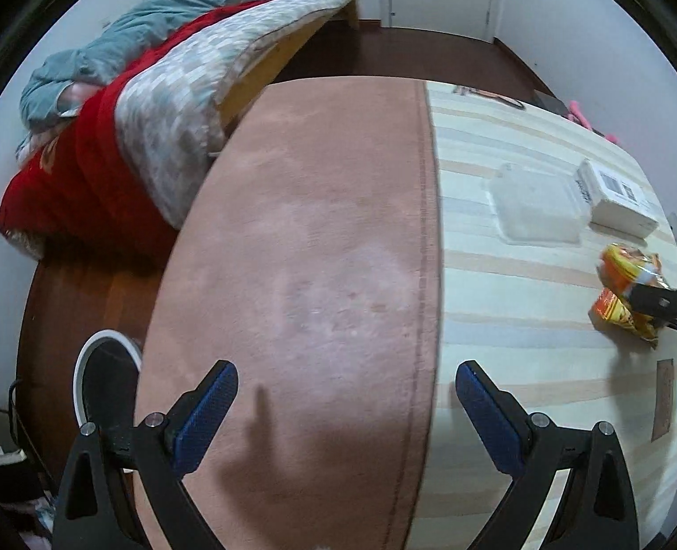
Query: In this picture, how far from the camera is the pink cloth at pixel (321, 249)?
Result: Its depth is about 16.6 centimeters.
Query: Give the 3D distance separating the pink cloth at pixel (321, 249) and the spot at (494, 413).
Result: approx 12.9 centimeters
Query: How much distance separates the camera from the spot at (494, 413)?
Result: About 7.1 centimeters from the camera.
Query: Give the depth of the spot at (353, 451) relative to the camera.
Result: Somewhere near 11.8 centimeters.
